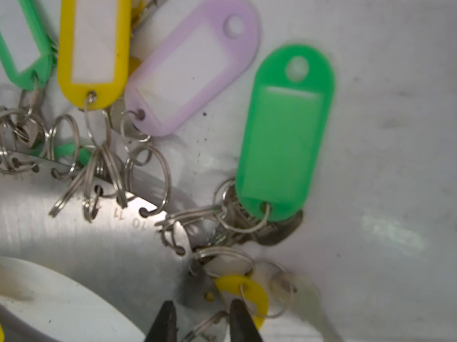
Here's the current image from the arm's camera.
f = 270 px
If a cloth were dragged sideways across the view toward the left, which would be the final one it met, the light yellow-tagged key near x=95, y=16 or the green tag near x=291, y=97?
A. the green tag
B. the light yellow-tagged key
B
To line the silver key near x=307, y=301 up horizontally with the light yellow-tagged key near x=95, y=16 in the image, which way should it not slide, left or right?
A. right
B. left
A
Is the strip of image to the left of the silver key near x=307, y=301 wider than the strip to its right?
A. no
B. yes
B
